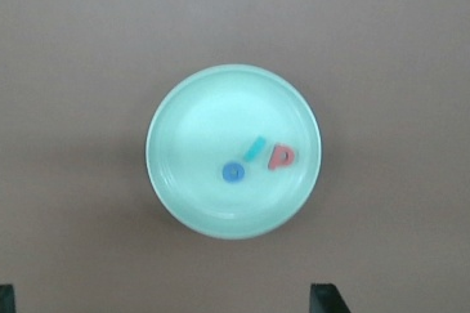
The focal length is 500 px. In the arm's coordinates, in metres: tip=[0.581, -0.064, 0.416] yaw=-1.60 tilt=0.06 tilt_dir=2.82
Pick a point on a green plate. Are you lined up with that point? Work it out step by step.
Green plate: at (233, 142)
Spot straight below the gripper: (193, 109)
Gap right in the image: about 0.046 m
Gap up in the image: about -0.040 m
Image right, in the arm's axes = (cos(yaw), sin(yaw)) = (cos(-1.60), sin(-1.60)) = (-0.029, -1.000)
Image up, in the arm's axes = (-sin(yaw), cos(yaw)) = (1.000, -0.029)
Move = gap right * image right + gap up * image up = 0.046 * (-0.029, -1.000) + (-0.040) * (1.000, -0.029) = (-0.041, -0.045) m
Goal = tip + move = (0.581, -0.064) + (-0.041, -0.045) = (0.540, -0.109) m
Length of the move = sqrt((-0.041)^2 + (-0.045)^2) = 0.061 m
Lined up (within 0.02 m)? 0.061 >= 0.02, so no
